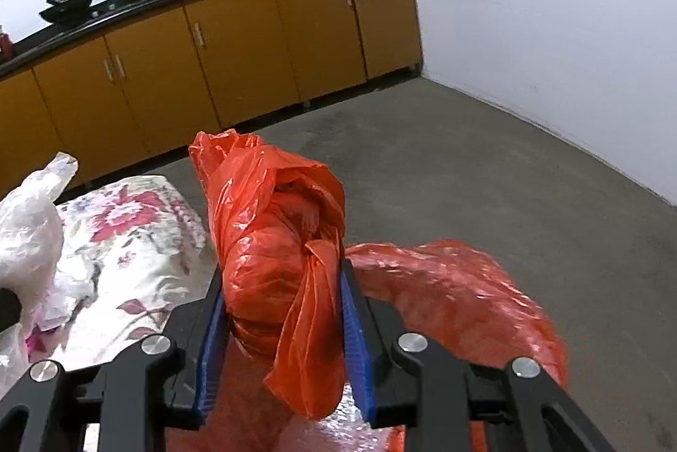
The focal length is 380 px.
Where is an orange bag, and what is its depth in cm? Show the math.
Location: (273, 202)
Edge pixels: (223, 283), (340, 255)
Size in pixels = sqrt((340 - 223)^2 + (283 - 255)^2) = 120 px
Physical size ≈ 3.4 cm
Depth = focal length * physical size / size in pixels = 380 * 3.4 / 120 = 10.8 cm
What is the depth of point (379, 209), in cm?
116.4
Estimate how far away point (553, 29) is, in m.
1.06
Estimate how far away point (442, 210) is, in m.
1.08
